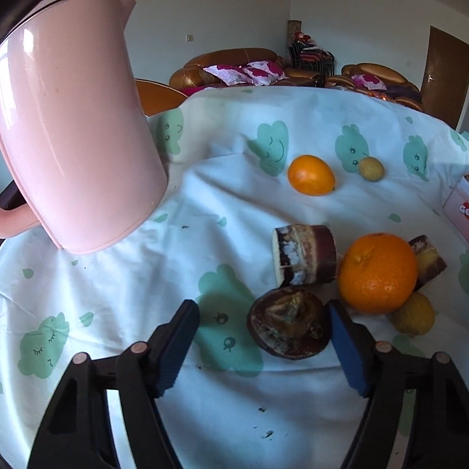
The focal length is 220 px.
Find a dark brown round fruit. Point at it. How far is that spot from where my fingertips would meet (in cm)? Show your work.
Where the fingertips would meet: pixel (259, 304), depth ≈ 13.1 cm
Dark brown round fruit: pixel (288, 323), depth ≈ 9.6 cm
Forward = object depth − fingertip depth = 9.6 − 13.1 = -3.5 cm
Right of the fingertips ≈ 1.3 cm
Down from the fingertips ≈ 0.0 cm
Straight-line distance = √(forward² + right² + down²) = √((-3.5)² + 1.3² + 0.0²) = 3.7 cm
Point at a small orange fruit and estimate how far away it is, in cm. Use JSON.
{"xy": [310, 175], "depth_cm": 16.7}
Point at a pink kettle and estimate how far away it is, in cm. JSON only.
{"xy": [95, 204], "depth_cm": 13.0}
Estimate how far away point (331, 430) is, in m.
0.076
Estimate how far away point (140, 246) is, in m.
0.150
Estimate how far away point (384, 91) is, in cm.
227.6
